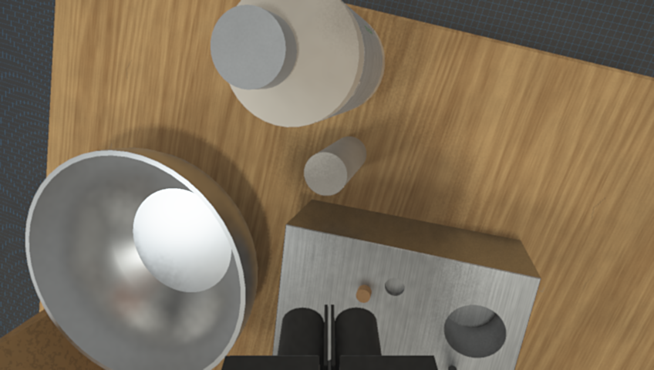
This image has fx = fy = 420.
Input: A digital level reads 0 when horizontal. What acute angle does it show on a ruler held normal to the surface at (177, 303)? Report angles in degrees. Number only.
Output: 57
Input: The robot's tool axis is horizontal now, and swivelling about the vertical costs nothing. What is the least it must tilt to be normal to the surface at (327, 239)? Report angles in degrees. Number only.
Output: 90
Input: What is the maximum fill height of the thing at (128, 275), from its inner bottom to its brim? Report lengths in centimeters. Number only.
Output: 6
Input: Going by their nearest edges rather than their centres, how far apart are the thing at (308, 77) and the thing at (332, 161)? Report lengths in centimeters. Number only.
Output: 2
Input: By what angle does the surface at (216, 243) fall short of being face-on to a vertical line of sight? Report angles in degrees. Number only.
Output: 0
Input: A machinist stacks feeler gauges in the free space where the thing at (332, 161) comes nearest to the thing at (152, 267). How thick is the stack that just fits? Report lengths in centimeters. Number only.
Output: 6
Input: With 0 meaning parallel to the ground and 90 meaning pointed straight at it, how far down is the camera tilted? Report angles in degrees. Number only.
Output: 70
